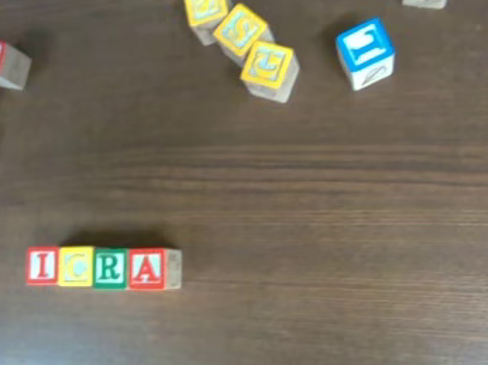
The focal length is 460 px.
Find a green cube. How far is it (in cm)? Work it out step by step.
Position in the image: (110, 276)
Endpoints: (110, 250), (110, 289)
Size in the image = 289 - 250 = 39 px
Actual size ≈ 3.0 cm
Depth = focal length · actual size / size in the image = 460 · 3.0 / 39 = 35.4 cm
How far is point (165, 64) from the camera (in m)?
0.384
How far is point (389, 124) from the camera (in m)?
0.333
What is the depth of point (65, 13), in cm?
41.5
